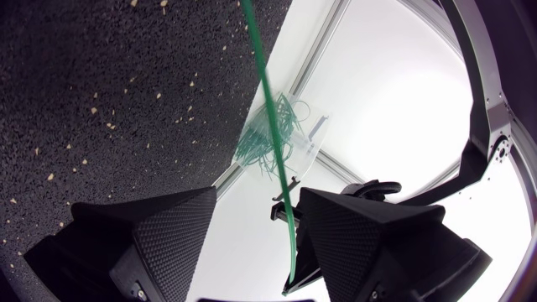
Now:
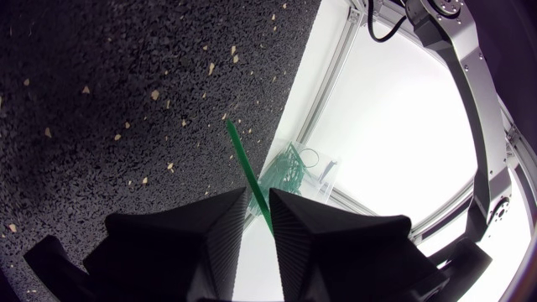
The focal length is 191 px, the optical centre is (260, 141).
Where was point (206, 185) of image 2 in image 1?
[192, 75]
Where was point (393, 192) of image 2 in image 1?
[385, 160]
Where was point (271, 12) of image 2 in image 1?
out of view
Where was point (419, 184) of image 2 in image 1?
[412, 153]
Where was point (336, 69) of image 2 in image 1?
[330, 26]
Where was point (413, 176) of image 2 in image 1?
[405, 144]
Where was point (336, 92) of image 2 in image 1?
[329, 50]
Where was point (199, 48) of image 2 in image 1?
out of view
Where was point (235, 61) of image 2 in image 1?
out of view
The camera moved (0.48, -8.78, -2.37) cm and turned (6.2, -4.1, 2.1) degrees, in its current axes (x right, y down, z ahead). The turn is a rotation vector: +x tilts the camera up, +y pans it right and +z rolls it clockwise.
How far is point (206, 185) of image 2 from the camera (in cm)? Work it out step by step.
Match in image 1: (192, 75)
Lens distortion: too large to triangulate
Depth ≈ 19.3 cm
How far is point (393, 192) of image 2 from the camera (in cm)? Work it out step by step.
Match in image 1: (385, 160)
Lens distortion: too large to triangulate
Depth ≈ 64.2 cm
